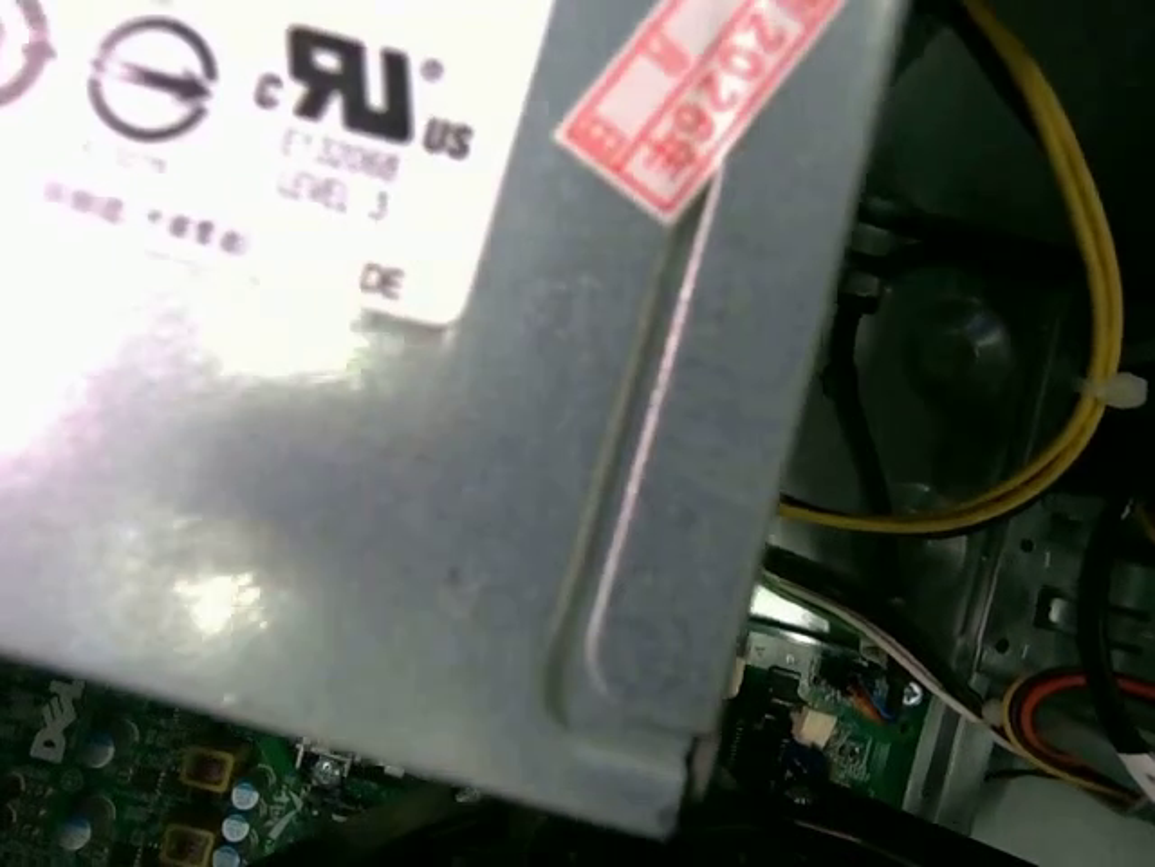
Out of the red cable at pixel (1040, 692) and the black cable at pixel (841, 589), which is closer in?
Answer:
red cable
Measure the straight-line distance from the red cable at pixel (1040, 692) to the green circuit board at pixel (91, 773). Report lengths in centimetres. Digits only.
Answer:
21.6
